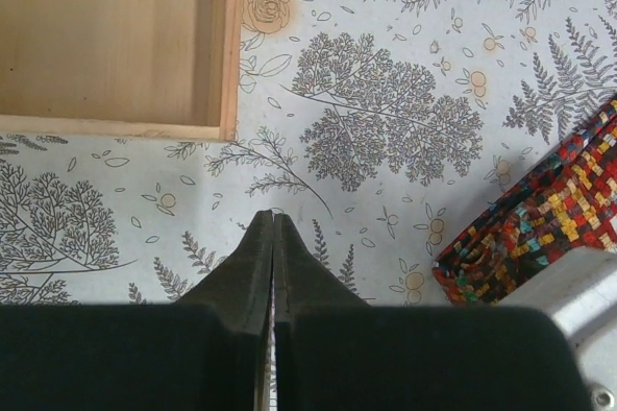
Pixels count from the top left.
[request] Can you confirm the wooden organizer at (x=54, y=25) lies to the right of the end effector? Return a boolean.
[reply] false
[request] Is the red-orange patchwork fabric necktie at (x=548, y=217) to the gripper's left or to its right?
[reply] right
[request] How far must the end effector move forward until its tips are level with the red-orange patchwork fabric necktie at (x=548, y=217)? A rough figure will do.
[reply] around 6 cm
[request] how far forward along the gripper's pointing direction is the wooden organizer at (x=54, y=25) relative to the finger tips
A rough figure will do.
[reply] around 10 cm
